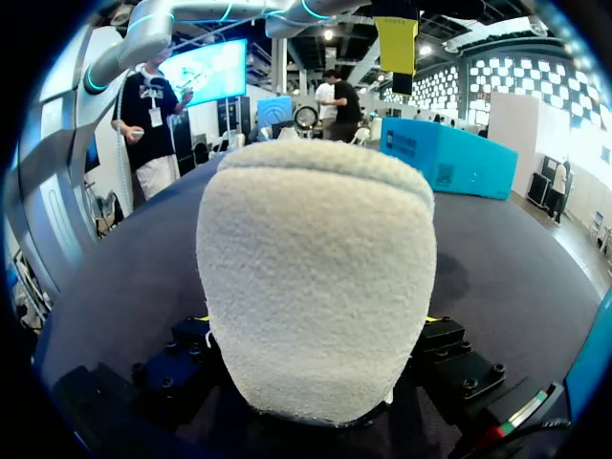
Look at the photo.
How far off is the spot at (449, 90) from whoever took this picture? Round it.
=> I'd estimate 3.86 meters.
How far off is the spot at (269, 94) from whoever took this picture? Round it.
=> I'd estimate 4.12 meters.
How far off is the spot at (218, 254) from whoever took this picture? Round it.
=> I'd estimate 0.05 meters.
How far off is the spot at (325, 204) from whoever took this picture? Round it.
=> I'd estimate 0.04 meters.
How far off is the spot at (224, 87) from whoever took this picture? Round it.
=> I'd estimate 1.32 meters.
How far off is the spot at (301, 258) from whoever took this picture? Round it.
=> I'd estimate 0.04 meters.
